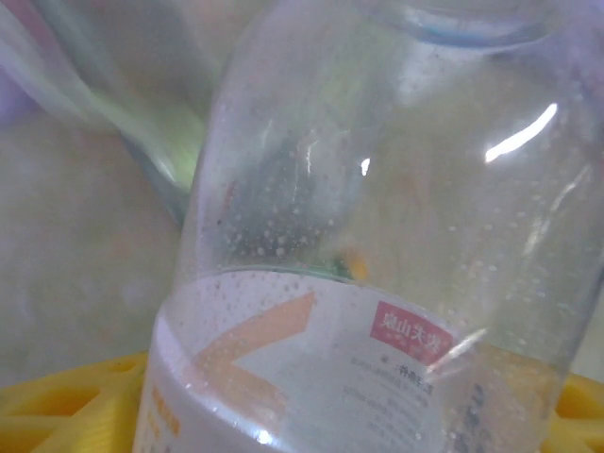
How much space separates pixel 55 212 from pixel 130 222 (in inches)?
3.40

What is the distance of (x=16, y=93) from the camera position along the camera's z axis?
1.547 feet

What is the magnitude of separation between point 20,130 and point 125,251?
0.795ft

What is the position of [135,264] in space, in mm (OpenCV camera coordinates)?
(-169, 39, 374)

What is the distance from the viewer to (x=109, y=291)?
359mm

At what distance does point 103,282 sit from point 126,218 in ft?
0.247

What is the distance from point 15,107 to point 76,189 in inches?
6.83

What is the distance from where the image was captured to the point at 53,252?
37.9 cm

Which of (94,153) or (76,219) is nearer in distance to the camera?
(76,219)

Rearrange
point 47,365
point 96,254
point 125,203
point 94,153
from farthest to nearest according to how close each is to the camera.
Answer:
point 94,153 → point 125,203 → point 96,254 → point 47,365

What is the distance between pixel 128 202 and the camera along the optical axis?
16.24 inches

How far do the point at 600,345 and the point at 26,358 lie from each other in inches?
20.60

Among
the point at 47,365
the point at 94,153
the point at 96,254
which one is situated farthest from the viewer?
the point at 94,153

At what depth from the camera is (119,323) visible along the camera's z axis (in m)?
0.343

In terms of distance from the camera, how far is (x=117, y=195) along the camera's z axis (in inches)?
16.43

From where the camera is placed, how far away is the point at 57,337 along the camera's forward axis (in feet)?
1.099

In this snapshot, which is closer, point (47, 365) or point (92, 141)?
point (47, 365)

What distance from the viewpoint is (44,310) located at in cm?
34.8

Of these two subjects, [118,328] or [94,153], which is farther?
[94,153]

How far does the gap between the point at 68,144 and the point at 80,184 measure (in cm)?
7.0

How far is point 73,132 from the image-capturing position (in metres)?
0.465

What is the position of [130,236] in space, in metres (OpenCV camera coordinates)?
(-0.181, 0.011, 0.391)

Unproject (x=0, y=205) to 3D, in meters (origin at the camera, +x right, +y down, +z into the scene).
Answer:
(-0.334, -0.023, 0.406)
